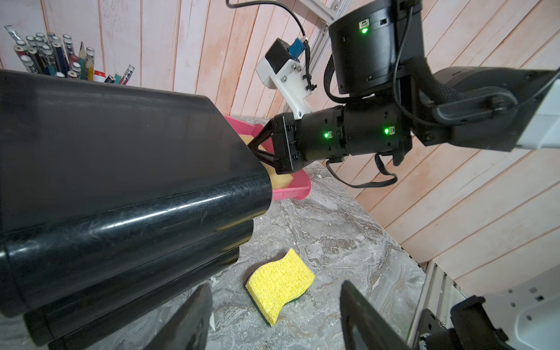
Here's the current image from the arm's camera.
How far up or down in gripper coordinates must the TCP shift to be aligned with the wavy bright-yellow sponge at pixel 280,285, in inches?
down: 7.5 in
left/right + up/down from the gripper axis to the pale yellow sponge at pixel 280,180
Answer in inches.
right: 0.3 in, down: 1.9 in
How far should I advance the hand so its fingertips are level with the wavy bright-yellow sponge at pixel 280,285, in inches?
about 5.6 in
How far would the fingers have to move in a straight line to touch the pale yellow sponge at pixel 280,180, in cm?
about 20.7 cm
